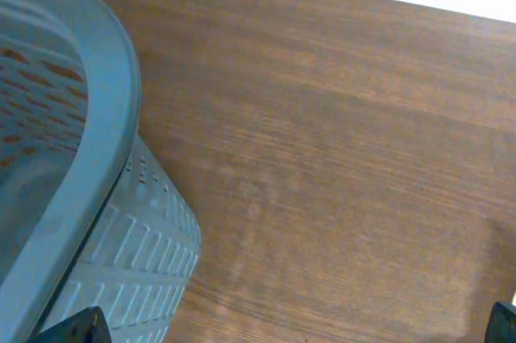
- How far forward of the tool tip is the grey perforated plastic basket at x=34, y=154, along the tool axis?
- Approximately 311 mm
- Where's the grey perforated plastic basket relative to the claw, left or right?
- Left
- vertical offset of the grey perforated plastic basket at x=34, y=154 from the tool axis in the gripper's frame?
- 73 mm down
